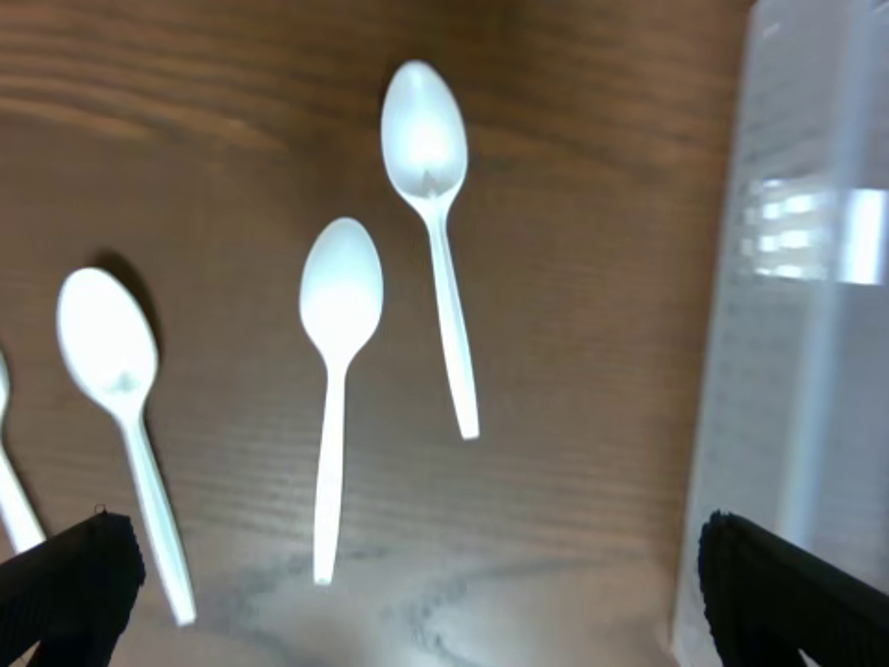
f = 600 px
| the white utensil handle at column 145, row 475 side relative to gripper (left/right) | left |
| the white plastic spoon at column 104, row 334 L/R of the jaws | left |
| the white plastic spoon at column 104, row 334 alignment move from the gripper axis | 136 millimeters left, 44 millimeters down |
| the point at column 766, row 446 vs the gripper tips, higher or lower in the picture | higher |
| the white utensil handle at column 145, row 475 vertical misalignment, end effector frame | 107 millimeters down |
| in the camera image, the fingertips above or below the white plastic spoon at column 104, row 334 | below |
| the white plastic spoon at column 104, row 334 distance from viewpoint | 265 millimeters |
